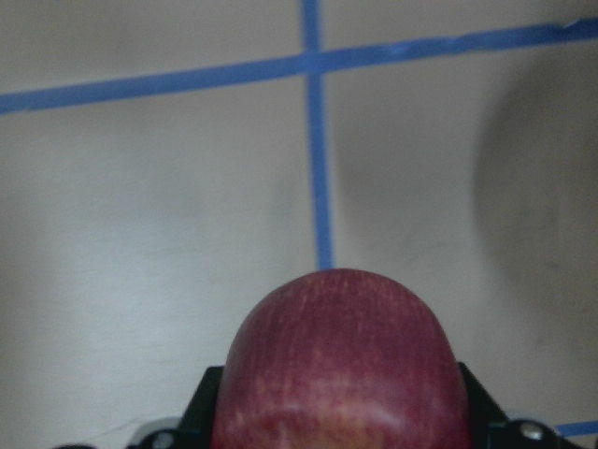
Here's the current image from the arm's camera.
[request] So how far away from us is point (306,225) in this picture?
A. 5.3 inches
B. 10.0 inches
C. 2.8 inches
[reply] B
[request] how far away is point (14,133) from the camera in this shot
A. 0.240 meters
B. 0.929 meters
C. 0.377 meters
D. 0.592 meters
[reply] A
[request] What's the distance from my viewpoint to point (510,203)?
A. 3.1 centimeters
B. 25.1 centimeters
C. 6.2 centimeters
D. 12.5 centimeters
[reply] B
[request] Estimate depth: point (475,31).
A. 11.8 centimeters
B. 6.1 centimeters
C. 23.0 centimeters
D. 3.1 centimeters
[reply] C
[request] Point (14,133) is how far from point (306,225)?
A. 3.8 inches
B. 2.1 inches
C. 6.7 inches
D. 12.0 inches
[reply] C
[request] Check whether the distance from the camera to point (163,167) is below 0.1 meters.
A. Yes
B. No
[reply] B
